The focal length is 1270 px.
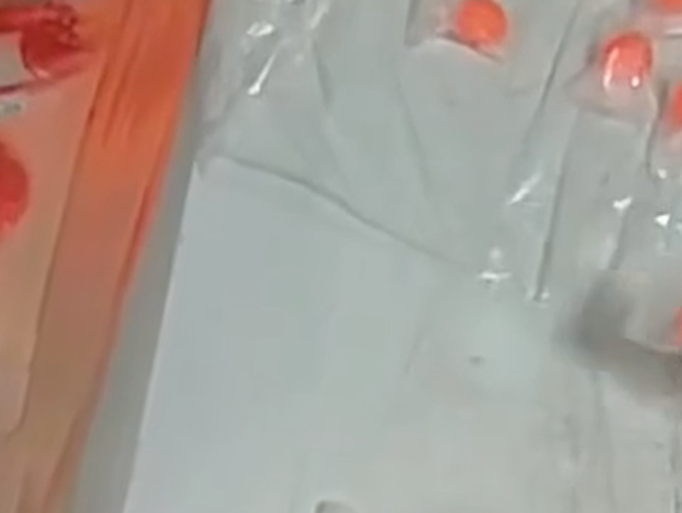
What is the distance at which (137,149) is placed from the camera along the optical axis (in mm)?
472

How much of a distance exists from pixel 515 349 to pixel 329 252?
0.255 ft

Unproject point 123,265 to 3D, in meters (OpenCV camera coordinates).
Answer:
(-0.077, 0.003, 0.462)

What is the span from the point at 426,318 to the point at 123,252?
111 mm

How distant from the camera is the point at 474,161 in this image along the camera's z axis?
482mm

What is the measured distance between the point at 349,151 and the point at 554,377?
11.8 cm

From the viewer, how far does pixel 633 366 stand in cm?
43.7

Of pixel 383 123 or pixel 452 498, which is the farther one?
pixel 383 123

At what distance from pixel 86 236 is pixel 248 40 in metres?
0.107

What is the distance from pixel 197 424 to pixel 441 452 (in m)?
0.084

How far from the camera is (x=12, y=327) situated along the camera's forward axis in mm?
416

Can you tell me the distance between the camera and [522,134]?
48.6 cm

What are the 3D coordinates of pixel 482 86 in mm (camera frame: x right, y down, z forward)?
(56, -68, 499)

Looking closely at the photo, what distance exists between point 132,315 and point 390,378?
9.7 centimetres

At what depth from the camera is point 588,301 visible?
0.450 metres

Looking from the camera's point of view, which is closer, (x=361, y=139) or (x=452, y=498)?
(x=452, y=498)

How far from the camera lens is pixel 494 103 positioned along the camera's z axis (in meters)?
0.495

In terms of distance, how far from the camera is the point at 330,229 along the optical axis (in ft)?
1.550

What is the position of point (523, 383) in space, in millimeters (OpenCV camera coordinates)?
(63, 44, 439)

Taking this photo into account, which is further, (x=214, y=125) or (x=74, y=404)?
(x=214, y=125)

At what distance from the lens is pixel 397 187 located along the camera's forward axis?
478 millimetres
